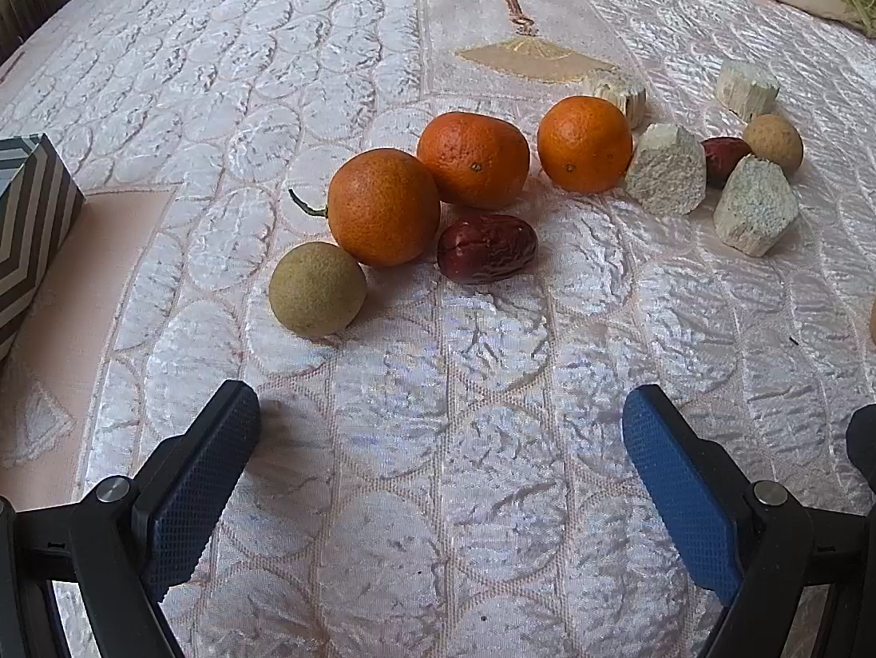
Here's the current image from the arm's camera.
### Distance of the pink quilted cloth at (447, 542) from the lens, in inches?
3.9

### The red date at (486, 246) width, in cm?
1.9

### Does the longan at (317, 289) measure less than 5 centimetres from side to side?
yes

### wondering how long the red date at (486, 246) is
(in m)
0.028

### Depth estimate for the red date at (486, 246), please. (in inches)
5.0

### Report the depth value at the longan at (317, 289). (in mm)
117

